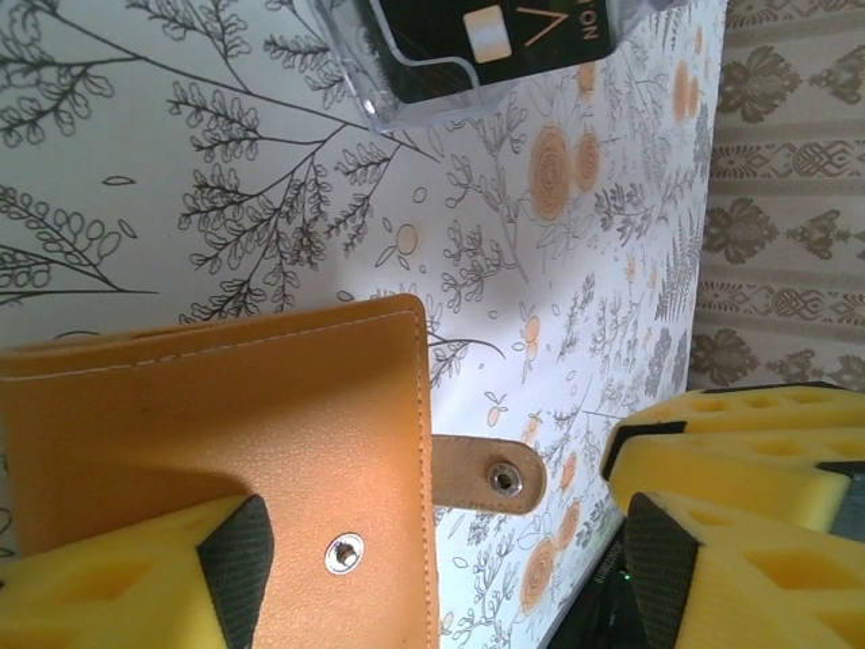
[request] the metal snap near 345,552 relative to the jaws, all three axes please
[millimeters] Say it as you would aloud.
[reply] Left twenty-one millimetres, down twenty millimetres, forward ten millimetres
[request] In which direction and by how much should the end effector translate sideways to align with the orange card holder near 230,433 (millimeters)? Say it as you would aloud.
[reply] Left thirty-seven millimetres
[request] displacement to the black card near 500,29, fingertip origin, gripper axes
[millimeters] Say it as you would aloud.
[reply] Right twelve millimetres, up eighty millimetres, forward sixty-two millimetres
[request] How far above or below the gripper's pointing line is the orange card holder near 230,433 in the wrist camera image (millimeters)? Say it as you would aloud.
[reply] Up sixteen millimetres
